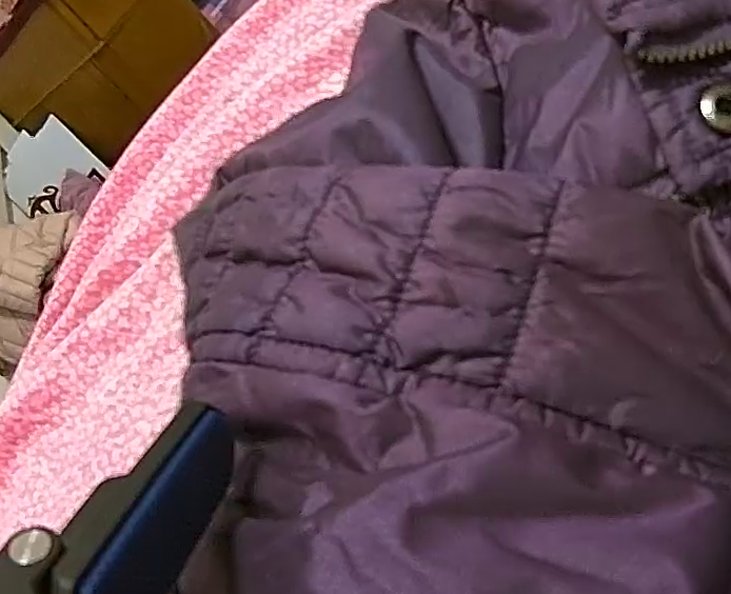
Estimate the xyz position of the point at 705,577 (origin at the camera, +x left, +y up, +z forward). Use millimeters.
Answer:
(-50, -46, 84)

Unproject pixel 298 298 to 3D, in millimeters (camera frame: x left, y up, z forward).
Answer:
(14, 0, 135)

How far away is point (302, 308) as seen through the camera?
134 millimetres

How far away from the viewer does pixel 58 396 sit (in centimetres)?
26.7

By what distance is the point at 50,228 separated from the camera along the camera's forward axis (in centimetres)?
141.7

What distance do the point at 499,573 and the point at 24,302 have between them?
58.51 inches

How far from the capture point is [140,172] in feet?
1.199

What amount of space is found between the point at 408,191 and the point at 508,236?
0.95 inches

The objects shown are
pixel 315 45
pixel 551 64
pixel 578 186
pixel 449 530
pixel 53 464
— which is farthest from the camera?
pixel 315 45

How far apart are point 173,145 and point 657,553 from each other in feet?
1.086

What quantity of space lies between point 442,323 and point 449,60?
99 millimetres

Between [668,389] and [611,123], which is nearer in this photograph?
[668,389]

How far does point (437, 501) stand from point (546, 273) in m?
0.048

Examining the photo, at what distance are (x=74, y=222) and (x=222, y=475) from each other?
1.478 metres

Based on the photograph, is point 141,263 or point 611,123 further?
point 141,263

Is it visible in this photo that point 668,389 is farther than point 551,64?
No

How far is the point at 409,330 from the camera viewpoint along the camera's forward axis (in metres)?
0.123

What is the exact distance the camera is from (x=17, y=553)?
0.251 feet

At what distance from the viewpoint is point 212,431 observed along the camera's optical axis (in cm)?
11.3

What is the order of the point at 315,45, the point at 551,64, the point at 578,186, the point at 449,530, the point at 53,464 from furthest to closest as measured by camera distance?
1. the point at 315,45
2. the point at 53,464
3. the point at 551,64
4. the point at 578,186
5. the point at 449,530

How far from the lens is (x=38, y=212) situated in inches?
61.92

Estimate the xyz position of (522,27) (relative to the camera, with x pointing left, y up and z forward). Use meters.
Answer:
(-0.046, 0.081, 0.178)

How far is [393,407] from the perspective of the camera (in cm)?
11.8
